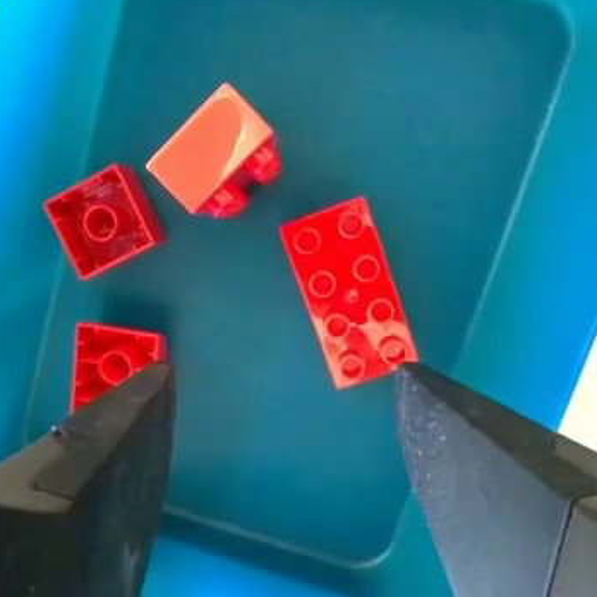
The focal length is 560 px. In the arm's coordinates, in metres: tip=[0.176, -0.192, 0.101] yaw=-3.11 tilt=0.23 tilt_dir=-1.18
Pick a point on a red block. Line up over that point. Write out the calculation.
Red block: pixel (330, 239)
Going straight down, the gripper lands at: (294, 303)
Gap right in the picture ≈ 0.012 m
Gap up in the picture ≈ 0.027 m
Picture right, in the arm's axes = (cos(yaw), sin(yaw)) = (cos(-3.11), sin(-3.11)) = (-1.000, -0.032)
Picture up, in the arm's axes = (-sin(yaw), cos(yaw)) = (0.032, -1.000)
Move = gap right × picture right + gap up × picture up = 0.012 × (-1.000, -0.032) + 0.027 × (0.032, -1.000) = (-0.011, -0.027) m
Target = tip + move = (0.176, -0.192) + (-0.011, -0.027) = (0.165, -0.219) m
Distance to move = √((-0.011)² + (-0.027)²) = 0.029 m
Lined up before the move (within 0.02 m)? 0.029 ≥ 0.02, so no
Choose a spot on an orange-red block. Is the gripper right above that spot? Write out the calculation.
Orange-red block: pixel (218, 156)
Going straight down, the gripper lands at: (294, 303)
Gap right in the picture ≈ -0.020 m
Gap up in the picture ≈ 0.050 m
Picture right, in the arm's axes = (cos(yaw), sin(yaw)) = (cos(-3.11), sin(-3.11)) = (-1.000, -0.032)
Picture up, in the arm's axes = (-sin(yaw), cos(yaw)) = (0.032, -1.000)
Move = gap right × picture right + gap up × picture up = -0.020 × (-1.000, -0.032) + 0.050 × (0.032, -1.000) = (0.022, -0.049) m
Target = tip + move = (0.176, -0.192) + (0.022, -0.049) = (0.198, -0.241) m
Distance to move = √(0.022² + (-0.049)²) = 0.054 m
Lined up (within 0.02 m)? 0.054 ≥ 0.02, so no
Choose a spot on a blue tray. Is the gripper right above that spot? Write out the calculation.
Blue tray: pixel (474, 102)
Going straight down, the gripper lands at: (294, 303)
Gap right in the picture ≈ 0.066 m
Gap up in the picture ≈ 0.076 m
Picture right, in the arm's axes = (cos(yaw), sin(yaw)) = (cos(-3.11), sin(-3.11)) = (-1.000, -0.032)
Picture up, in the arm's axes = (-sin(yaw), cos(yaw)) = (0.032, -1.000)
Move = gap right × picture right + gap up × picture up = 0.066 × (-1.000, -0.032) + 0.076 × (0.032, -1.000) = (-0.064, -0.078) m
Target = tip + move = (0.176, -0.192) + (-0.064, -0.078) = (0.112, -0.270) m
Distance to move = √((-0.064)² + (-0.078)²) = 0.101 m
Lined up (within 0.02 m)? 0.101 ≥ 0.02, so no
